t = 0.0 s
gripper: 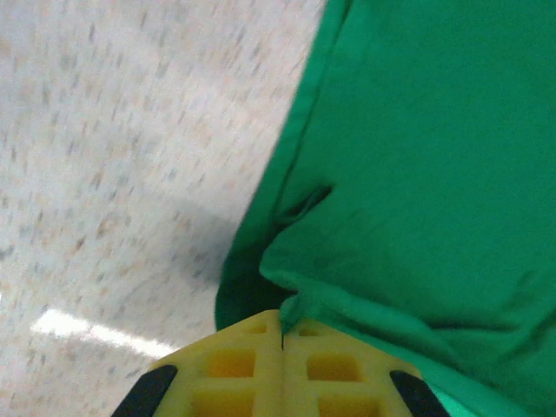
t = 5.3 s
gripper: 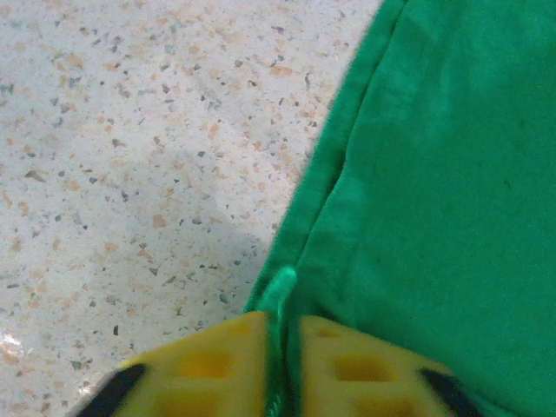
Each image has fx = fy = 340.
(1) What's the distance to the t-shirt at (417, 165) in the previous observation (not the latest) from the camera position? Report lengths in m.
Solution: Approx. 0.219 meters.
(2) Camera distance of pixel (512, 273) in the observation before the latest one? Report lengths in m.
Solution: Approx. 0.267 meters.
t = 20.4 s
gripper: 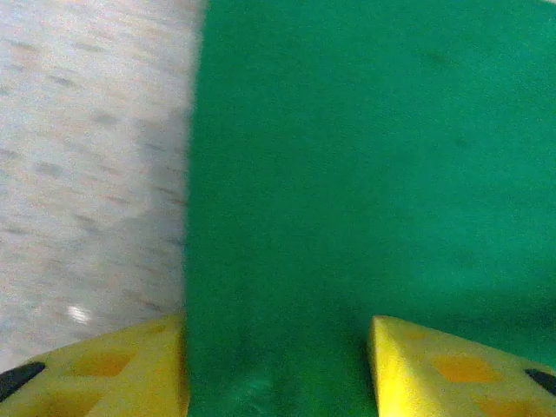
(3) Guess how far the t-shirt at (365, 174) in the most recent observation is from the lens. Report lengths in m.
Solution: Approx. 0.099 meters.
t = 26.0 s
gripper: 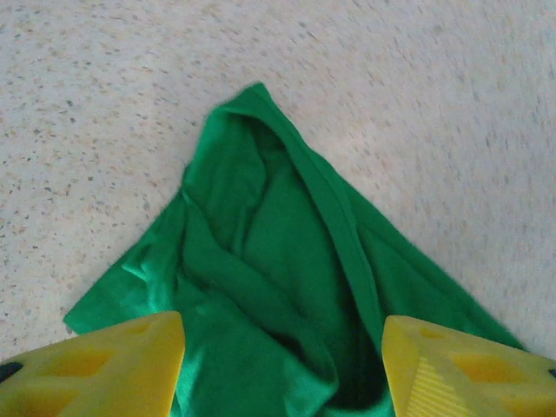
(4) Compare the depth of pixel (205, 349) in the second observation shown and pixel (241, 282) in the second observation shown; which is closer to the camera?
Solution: Pixel (205, 349) in the second observation shown.
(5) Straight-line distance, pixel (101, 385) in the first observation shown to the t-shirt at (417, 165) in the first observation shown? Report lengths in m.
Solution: Approx. 0.214 meters.
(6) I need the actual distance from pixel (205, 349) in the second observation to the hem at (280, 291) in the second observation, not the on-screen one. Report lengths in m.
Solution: Approx. 0.055 meters.
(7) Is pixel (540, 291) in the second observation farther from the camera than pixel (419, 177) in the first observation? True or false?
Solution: False.
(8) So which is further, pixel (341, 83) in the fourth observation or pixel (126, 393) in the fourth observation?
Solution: Pixel (341, 83) in the fourth observation.
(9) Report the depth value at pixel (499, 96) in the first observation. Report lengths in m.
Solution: Approx. 0.234 meters.
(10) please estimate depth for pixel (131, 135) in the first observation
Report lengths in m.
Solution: Approx. 0.144 meters.
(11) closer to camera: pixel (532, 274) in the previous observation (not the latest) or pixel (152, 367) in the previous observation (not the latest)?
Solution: Pixel (152, 367) in the previous observation (not the latest).
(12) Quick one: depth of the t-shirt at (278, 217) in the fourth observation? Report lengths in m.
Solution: Approx. 0.195 meters.
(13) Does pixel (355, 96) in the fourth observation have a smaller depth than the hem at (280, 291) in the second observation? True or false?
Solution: False.
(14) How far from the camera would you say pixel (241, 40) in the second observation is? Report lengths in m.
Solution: Approx. 0.118 meters.
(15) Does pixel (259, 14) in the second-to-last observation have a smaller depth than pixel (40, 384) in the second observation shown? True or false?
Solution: True.
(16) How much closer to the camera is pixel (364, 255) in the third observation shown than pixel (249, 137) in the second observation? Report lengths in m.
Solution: 0.022 meters.
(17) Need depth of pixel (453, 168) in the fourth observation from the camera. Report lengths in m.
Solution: Approx. 0.248 meters.
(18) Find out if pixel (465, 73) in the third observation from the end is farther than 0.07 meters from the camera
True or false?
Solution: True.
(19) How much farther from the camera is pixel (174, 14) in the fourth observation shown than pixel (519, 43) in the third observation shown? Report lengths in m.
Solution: 0.132 meters.
